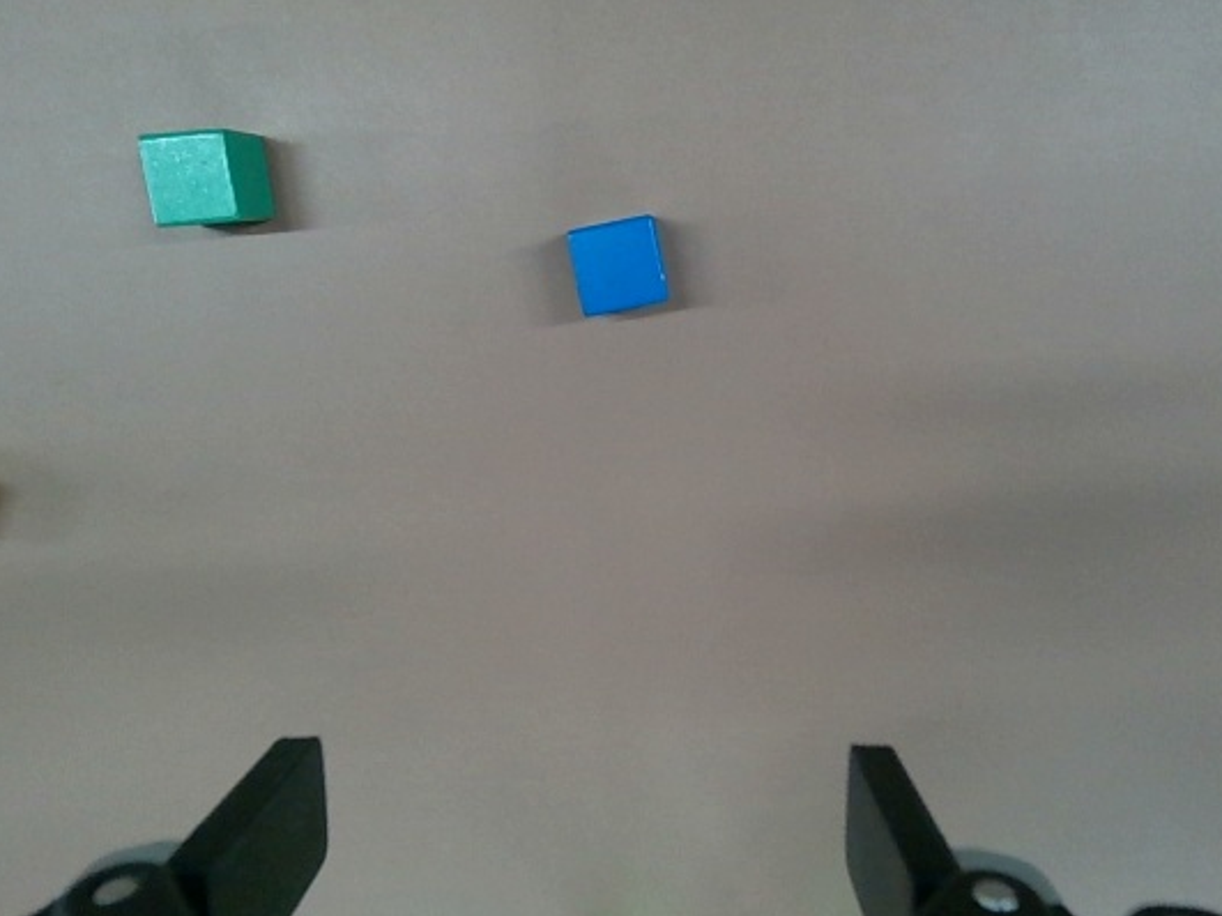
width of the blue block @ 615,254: 48 mm
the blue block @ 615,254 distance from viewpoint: 489 mm
